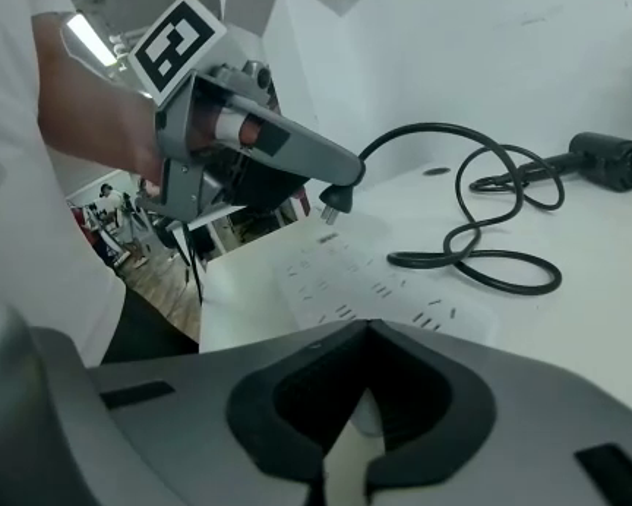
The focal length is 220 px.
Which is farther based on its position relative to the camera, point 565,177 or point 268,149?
point 565,177

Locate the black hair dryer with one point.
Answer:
[607,160]

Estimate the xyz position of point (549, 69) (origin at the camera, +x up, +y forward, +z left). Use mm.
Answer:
(311, 158, -388)

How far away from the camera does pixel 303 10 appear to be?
19.56 inches

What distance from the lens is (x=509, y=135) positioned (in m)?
0.297

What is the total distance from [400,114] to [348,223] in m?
0.461

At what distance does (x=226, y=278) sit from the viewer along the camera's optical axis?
336 millimetres

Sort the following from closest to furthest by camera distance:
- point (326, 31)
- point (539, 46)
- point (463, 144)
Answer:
point (539, 46)
point (463, 144)
point (326, 31)

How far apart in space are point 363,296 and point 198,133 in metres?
0.157

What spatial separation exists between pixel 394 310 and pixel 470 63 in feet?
1.758

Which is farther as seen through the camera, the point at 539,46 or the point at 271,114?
the point at 539,46

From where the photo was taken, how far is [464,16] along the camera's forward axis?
229 millimetres

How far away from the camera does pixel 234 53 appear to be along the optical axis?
12.4cm

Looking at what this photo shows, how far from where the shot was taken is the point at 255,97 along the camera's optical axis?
16.2 cm

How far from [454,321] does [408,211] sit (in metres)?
0.232

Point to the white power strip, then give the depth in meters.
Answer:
[359,280], 0.169 meters

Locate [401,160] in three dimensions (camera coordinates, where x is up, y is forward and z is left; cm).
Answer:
(30.5, 64.5, -27.5)

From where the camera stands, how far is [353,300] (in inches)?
6.07

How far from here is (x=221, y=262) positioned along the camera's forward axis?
0.399 meters
